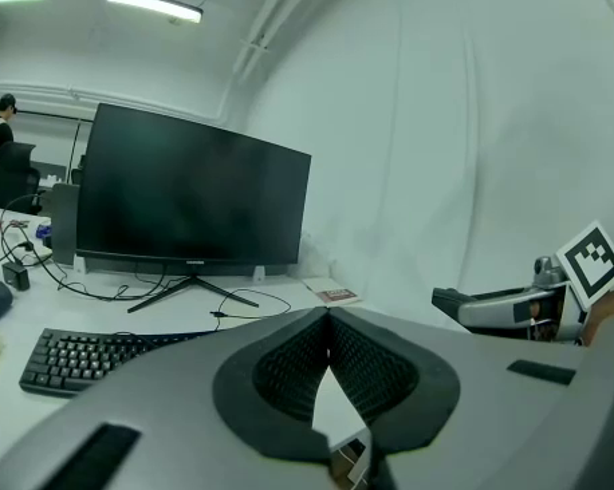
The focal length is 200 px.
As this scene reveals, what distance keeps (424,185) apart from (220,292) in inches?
26.88

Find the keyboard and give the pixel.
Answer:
[95, 358]

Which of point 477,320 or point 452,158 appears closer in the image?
point 477,320

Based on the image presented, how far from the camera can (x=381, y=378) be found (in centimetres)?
7.4

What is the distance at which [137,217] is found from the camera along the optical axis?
40.1 cm

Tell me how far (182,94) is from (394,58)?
3.062 m

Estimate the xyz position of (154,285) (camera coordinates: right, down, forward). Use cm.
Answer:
(-42.6, 12.7, 51.0)

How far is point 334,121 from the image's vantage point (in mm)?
942

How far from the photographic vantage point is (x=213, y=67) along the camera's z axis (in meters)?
2.246

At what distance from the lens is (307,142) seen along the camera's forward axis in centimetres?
116.6

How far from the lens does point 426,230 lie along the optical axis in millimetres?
527

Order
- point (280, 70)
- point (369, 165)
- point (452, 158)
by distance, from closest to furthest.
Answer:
point (452, 158)
point (369, 165)
point (280, 70)

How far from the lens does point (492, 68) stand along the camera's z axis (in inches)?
11.74

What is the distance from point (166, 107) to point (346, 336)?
11.243ft

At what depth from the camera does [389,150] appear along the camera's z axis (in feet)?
2.110

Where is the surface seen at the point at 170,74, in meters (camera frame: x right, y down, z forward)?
(-2.056, -2.357, 2.010)

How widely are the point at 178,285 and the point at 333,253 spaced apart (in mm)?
599

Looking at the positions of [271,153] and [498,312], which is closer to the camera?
[498,312]
